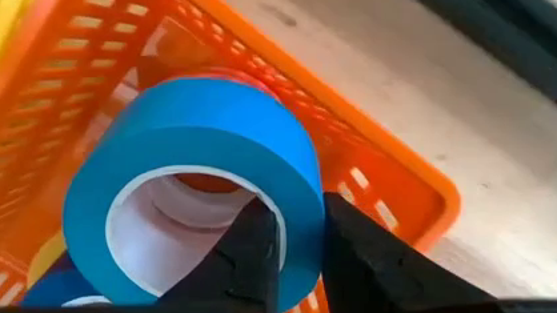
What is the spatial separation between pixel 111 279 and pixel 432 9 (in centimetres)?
13.2

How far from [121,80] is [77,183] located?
0.240 feet

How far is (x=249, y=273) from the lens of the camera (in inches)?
2.63

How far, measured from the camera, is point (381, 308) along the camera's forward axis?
65 millimetres

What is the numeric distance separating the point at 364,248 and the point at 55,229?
141 millimetres

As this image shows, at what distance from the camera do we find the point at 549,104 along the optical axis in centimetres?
16.1

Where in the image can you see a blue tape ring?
(193, 164)

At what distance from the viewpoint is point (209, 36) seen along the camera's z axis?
14.0 cm

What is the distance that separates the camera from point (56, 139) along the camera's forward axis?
14.7 cm

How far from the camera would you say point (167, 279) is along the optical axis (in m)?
0.11

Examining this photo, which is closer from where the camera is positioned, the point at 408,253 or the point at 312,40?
the point at 408,253

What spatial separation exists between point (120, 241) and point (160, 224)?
0.058ft

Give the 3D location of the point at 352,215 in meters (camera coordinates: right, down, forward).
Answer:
(0.015, 0.012, 0.092)

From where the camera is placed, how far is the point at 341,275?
0.275 feet

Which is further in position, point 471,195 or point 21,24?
point 471,195

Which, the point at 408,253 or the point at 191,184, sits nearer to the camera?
the point at 408,253

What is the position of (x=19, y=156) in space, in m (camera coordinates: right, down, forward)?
(-0.082, 0.000, 0.132)

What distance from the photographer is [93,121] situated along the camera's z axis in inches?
6.20
